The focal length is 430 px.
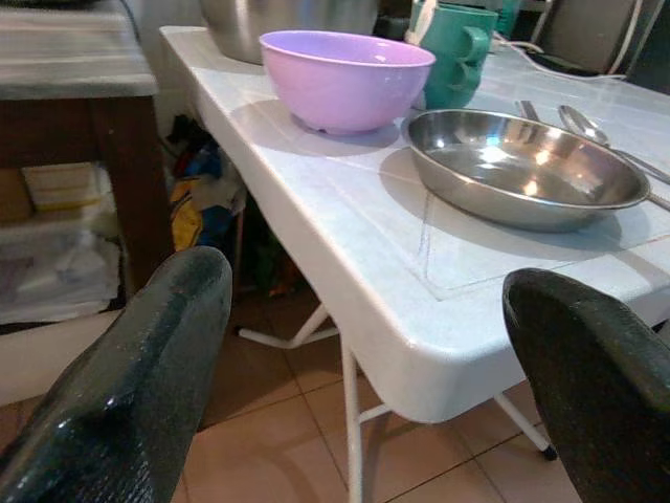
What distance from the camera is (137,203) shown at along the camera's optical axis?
0.525 meters

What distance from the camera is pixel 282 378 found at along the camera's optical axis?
1.004 metres

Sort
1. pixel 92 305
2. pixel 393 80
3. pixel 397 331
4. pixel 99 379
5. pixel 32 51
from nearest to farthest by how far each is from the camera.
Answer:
pixel 99 379 → pixel 397 331 → pixel 393 80 → pixel 32 51 → pixel 92 305

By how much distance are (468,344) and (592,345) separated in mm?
112

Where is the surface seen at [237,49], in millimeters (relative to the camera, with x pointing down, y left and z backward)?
(-256, 129, -547)

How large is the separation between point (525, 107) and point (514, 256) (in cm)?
24.2

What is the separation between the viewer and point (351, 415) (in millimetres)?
778

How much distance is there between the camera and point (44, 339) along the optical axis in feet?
2.688

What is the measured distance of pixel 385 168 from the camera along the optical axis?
0.317 meters

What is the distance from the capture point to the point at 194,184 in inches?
33.84

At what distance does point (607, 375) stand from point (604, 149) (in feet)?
1.005

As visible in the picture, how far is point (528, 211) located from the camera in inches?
9.56

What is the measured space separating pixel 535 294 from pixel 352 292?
0.134m

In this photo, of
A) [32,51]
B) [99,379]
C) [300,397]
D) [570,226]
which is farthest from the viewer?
[300,397]

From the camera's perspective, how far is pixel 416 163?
28.7 centimetres

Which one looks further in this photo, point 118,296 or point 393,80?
point 118,296

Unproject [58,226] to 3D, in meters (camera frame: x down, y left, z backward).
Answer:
(-0.049, 0.619, -0.941)

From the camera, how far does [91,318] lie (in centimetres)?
82.8

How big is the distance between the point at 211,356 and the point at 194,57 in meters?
0.559

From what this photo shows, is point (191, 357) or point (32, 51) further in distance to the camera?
point (32, 51)

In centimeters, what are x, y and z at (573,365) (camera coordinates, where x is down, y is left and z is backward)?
(2.0, -4.1, -7.3)

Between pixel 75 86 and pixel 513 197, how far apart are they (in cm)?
41.1

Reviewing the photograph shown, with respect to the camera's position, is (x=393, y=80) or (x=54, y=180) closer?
(x=393, y=80)
